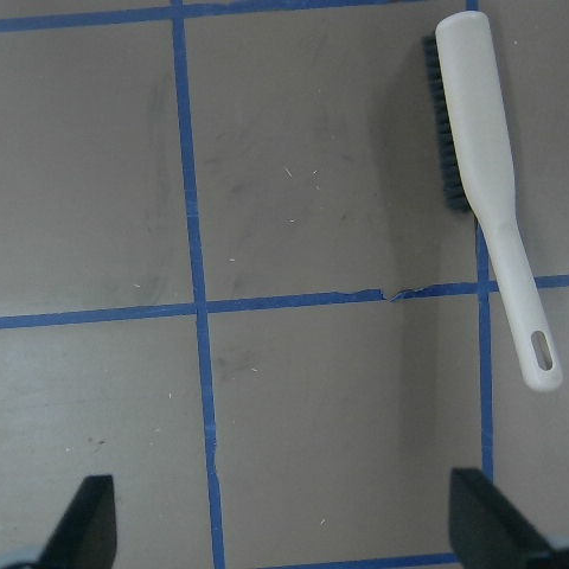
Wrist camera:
What is the forward (approach-axis) distance from the jaw tips to the brush handle @ (534,340)? A rough figure will do.
approximately 23cm
gripper to the brush handle @ (534,340): go left or go right?
right
